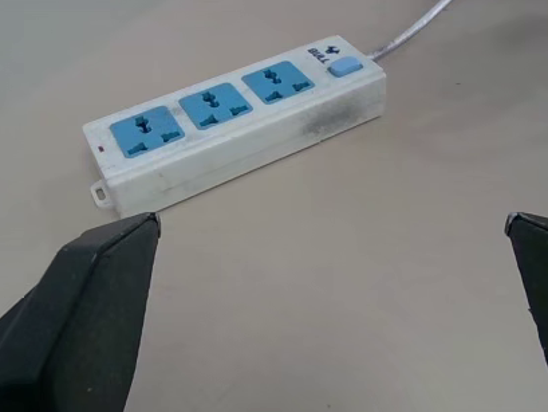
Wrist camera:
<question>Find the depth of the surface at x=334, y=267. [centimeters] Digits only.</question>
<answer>25.7</answer>
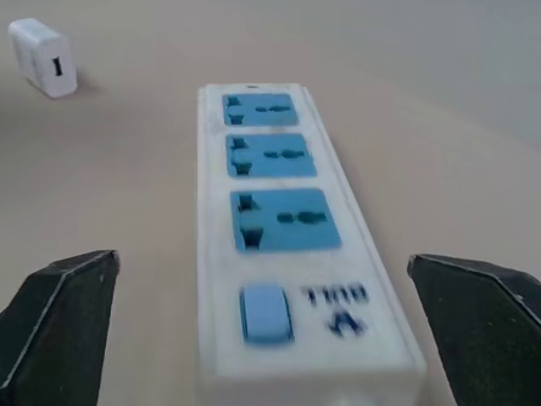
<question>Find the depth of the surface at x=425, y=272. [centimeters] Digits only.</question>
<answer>10.2</answer>
